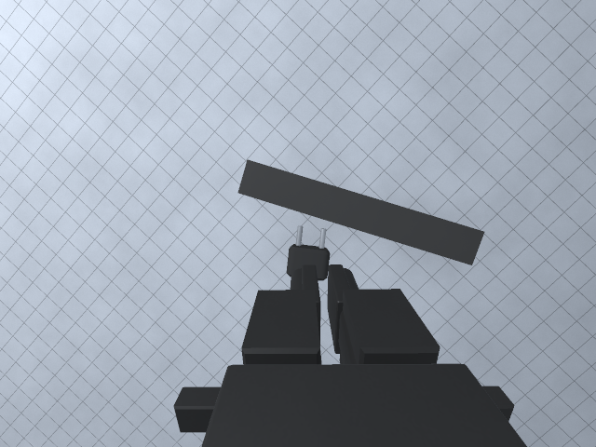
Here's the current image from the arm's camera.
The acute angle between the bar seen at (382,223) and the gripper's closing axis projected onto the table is 18 degrees.
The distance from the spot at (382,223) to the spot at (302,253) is 6.7 centimeters.
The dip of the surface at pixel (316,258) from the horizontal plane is 1 degree.
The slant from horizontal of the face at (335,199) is 0 degrees.
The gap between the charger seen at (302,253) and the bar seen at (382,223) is 0.7 centimeters.
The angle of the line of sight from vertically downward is 5 degrees.
